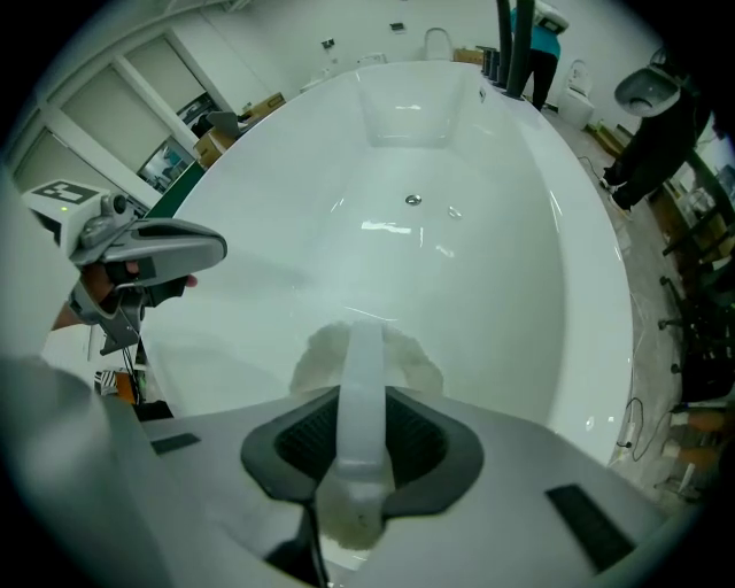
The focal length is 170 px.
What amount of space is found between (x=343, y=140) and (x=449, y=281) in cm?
88.7

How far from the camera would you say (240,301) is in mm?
519

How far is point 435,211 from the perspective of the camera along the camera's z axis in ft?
1.982

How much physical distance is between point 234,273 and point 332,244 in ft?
1.232

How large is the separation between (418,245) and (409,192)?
0.943 ft

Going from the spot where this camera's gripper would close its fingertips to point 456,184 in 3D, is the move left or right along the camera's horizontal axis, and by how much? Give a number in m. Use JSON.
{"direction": "right", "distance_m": 0.387}

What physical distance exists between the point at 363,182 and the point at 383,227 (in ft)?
1.086

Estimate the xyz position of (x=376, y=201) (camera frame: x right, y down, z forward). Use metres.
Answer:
(0.035, -0.431, 0.690)

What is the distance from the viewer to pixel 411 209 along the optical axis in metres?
0.635

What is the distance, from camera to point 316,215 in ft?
2.280

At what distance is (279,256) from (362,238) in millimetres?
324

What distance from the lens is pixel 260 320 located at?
0.531 meters

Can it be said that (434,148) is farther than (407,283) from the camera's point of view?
Yes

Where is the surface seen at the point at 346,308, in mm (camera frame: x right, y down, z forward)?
(-71, 23, 564)

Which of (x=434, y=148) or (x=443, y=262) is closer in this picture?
(x=443, y=262)

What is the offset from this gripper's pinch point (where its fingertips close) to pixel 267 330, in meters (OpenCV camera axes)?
(-0.332, 0.044, 0.426)

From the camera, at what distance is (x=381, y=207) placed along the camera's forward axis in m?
0.672

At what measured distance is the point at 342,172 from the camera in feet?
2.544

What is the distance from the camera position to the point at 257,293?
1.802ft

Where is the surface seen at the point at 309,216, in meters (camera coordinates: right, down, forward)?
(-0.247, -0.358, 0.671)

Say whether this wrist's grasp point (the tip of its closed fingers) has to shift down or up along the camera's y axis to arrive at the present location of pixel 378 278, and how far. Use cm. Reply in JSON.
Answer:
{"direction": "up", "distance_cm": 12.8}

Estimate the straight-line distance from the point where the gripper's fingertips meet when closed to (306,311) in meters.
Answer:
0.525

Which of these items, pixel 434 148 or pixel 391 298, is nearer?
pixel 391 298

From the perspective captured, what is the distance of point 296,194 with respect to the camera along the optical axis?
0.589 m

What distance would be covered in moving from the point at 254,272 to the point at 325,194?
47.0cm
